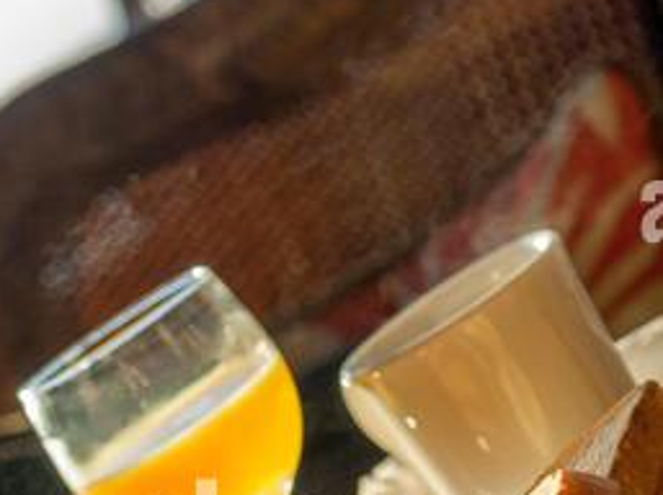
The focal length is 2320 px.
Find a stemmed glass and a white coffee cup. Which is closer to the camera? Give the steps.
Stemmed glass: pixel (176, 421), depth ~ 81.3 cm
White coffee cup: pixel (488, 375), depth ~ 69.9 cm
Comparison: 69.9 < 81.3
Closer to the camera: white coffee cup
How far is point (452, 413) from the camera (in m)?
0.707
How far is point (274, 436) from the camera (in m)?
0.840
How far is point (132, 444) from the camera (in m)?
0.813
